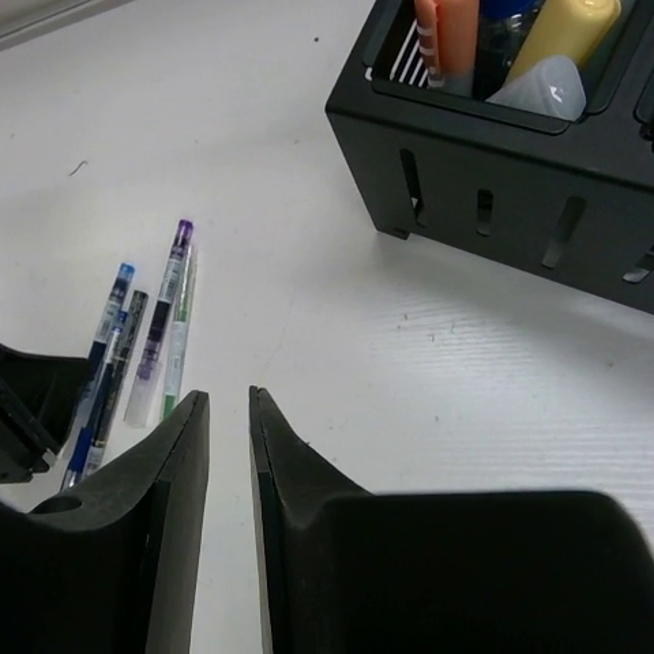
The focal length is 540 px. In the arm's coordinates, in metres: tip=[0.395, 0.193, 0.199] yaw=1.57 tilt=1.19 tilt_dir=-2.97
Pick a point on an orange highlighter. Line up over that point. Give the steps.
Orange highlighter: pixel (448, 36)
Spot straight below the gripper: (359, 442)
Offset right in the picture ≈ 0.070 m
Offset up in the picture ≈ 0.136 m
Picture right, in the arm's axes = (cos(yaw), sin(yaw)) = (cos(1.57), sin(1.57)) = (0.001, 1.000)
Picture up, in the arm's axes = (-sin(yaw), cos(yaw)) = (-1.000, 0.001)
Move = offset right × picture right + offset up × picture up = 0.070 × (0.001, 1.000) + 0.136 × (-1.000, 0.001) = (-0.136, 0.070) m
Goal = tip + move = (0.395, 0.193) + (-0.136, 0.070) = (0.259, 0.263) m
Length of the move = √((-0.136)² + 0.070²) = 0.153 m
Lined up to begin with (within 0.02 m)? 0.153 ≥ 0.02, so no
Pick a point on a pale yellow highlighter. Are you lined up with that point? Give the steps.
Pale yellow highlighter: pixel (575, 25)
Spot straight below the gripper: (359, 442)
Offset right in the picture ≈ 0.107 m
Offset up in the picture ≈ 0.119 m
Picture right, in the arm's axes = (cos(yaw), sin(yaw)) = (cos(1.57), sin(1.57)) = (0.001, 1.000)
Picture up, in the arm's axes = (-sin(yaw), cos(yaw)) = (-1.000, 0.001)
Move = offset right × picture right + offset up × picture up = 0.107 × (0.001, 1.000) + 0.119 × (-1.000, 0.001) = (-0.119, 0.107) m
Goal = tip + move = (0.395, 0.193) + (-0.119, 0.107) = (0.276, 0.300) m
Length of the move = √((-0.119)² + 0.107²) = 0.160 m
Lined up (within 0.02 m)? 0.160 ≥ 0.02, so no
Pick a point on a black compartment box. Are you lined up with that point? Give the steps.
Black compartment box: pixel (491, 150)
Spot straight below the gripper: (359, 442)
Offset right in the picture ≈ 0.078 m
Offset up in the picture ≈ 0.084 m
Picture right, in the arm's axes = (cos(yaw), sin(yaw)) = (cos(1.57), sin(1.57)) = (0.001, 1.000)
Picture up, in the arm's axes = (-sin(yaw), cos(yaw)) = (-1.000, 0.001)
Move = offset right × picture right + offset up × picture up = 0.078 × (0.001, 1.000) + 0.084 × (-1.000, 0.001) = (-0.084, 0.078) m
Goal = tip + move = (0.395, 0.193) + (-0.084, 0.078) = (0.311, 0.271) m
Length of the move = √((-0.084)² + 0.078²) = 0.115 m
Lined up (within 0.02 m)? 0.115 ≥ 0.02, so no
